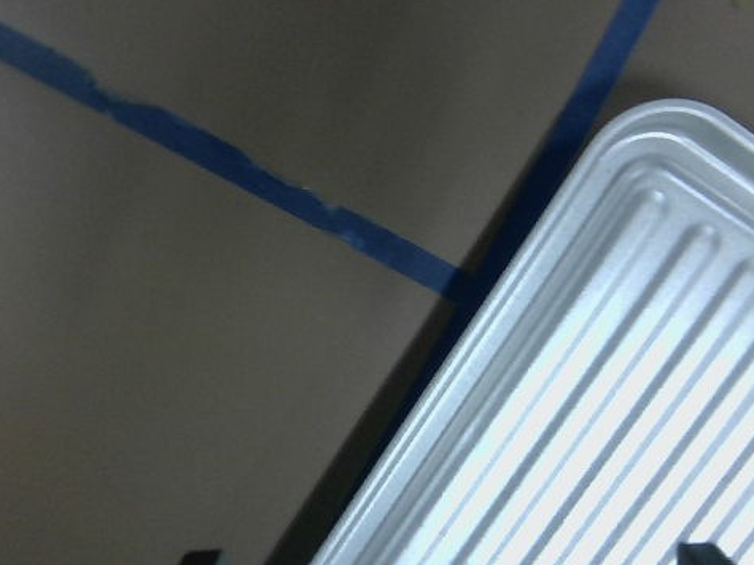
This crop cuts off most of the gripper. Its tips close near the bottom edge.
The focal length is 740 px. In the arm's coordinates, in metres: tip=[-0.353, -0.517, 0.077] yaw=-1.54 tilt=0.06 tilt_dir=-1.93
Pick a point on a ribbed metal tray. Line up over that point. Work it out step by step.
Ribbed metal tray: pixel (672, 373)
Spot straight below the gripper: (416, 446)
Offset right in the picture ≈ 0.083 m
Offset up in the picture ≈ 0.021 m
Picture right, in the arm's axes = (cos(yaw), sin(yaw)) = (cos(-1.54), sin(-1.54)) = (0.031, -1.000)
Picture up, in the arm's axes = (-sin(yaw), cos(yaw)) = (1.000, 0.031)
Move = offset right × picture right + offset up × picture up = 0.083 × (0.031, -1.000) + 0.021 × (1.000, 0.031) = (0.024, -0.082) m
Target = tip + move = (-0.353, -0.517) + (0.024, -0.082) = (-0.329, -0.599) m
Length of the move = √(0.024² + (-0.082)²) = 0.085 m
Lined up before moving (within 0.02 m)? 0.085 ≥ 0.02, so no
